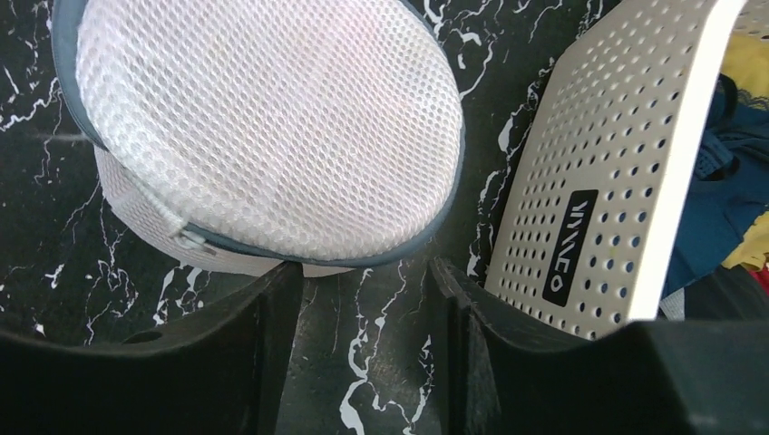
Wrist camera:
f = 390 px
<question>What is the distance that the fingertips are from the dark blue garment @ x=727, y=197? Measure in metres. Answer in JSON.</question>
<answer>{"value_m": 0.262}</answer>
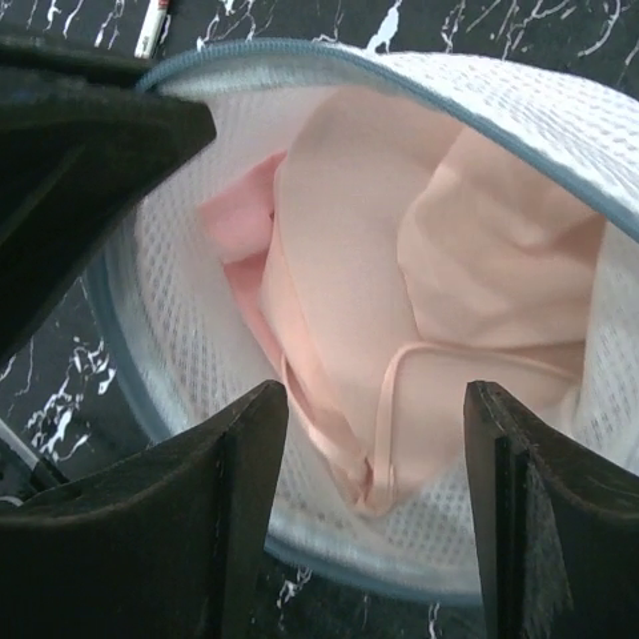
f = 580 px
<question>What is the distance that the fingertips are from the pale pink bra? Measure in metres. Answer in JSON.</question>
<answer>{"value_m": 0.052}</answer>
